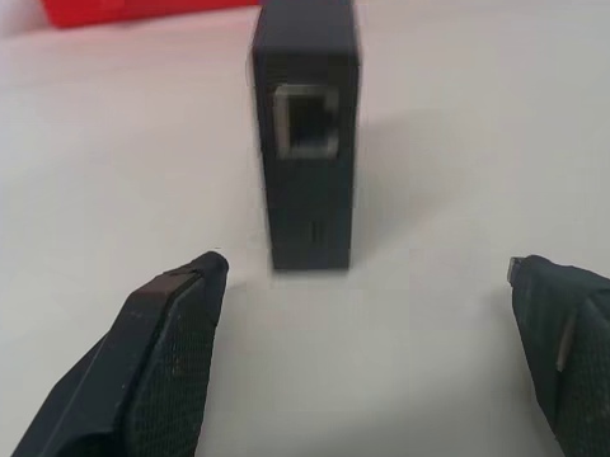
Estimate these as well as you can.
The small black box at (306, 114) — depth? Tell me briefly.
The z-distance from the camera to the small black box at (306, 114) is 0.095 meters.
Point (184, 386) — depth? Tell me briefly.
The z-distance from the camera to point (184, 386) is 0.076 meters.
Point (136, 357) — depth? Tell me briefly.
The z-distance from the camera to point (136, 357) is 0.065 meters.
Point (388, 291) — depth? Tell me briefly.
The z-distance from the camera to point (388, 291) is 0.118 meters.
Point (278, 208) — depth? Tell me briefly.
The z-distance from the camera to point (278, 208) is 0.107 meters.
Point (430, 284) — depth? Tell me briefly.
The z-distance from the camera to point (430, 284) is 0.116 meters.
